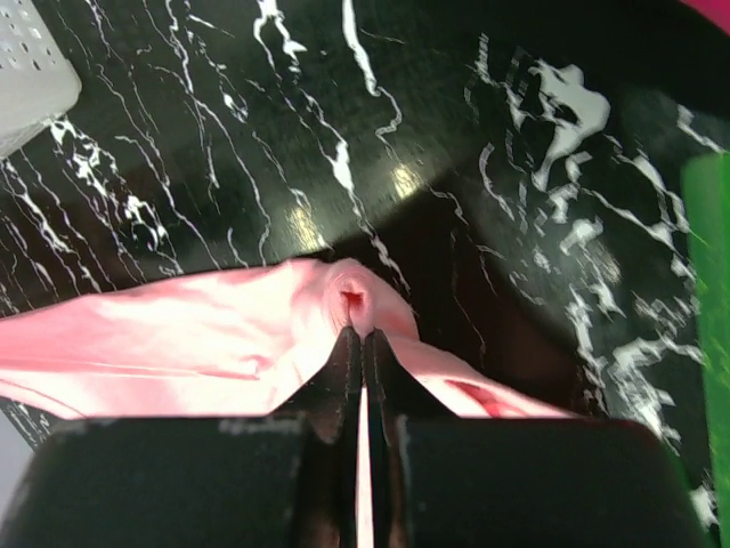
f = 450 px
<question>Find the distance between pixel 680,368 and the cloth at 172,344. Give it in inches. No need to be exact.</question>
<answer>15 inches</answer>
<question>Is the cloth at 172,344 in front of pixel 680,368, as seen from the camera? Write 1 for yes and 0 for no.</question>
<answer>0</answer>
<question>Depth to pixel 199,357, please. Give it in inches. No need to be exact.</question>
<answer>15 inches</answer>
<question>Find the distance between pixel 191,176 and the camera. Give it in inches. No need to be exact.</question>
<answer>12 inches</answer>
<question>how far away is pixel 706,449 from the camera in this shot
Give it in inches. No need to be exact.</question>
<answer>10 inches</answer>
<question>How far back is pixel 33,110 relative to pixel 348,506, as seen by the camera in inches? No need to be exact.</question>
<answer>9 inches</answer>
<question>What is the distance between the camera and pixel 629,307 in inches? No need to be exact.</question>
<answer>9 inches</answer>
